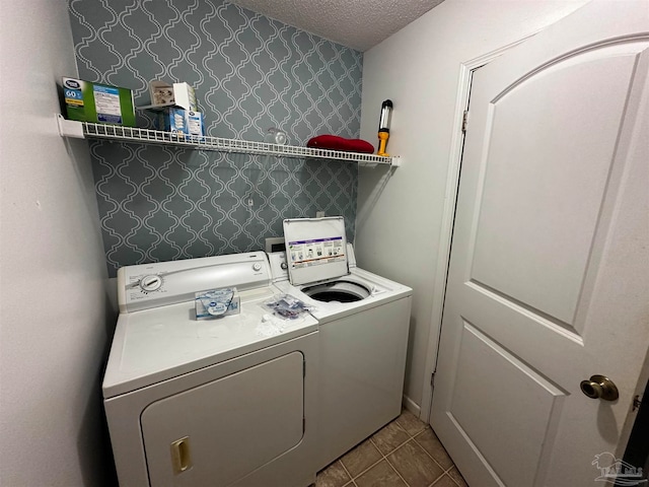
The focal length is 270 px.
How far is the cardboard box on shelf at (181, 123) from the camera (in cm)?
118.9
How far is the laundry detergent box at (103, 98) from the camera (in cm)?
102.9
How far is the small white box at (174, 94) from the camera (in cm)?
117.4
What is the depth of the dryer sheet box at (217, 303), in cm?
125.6
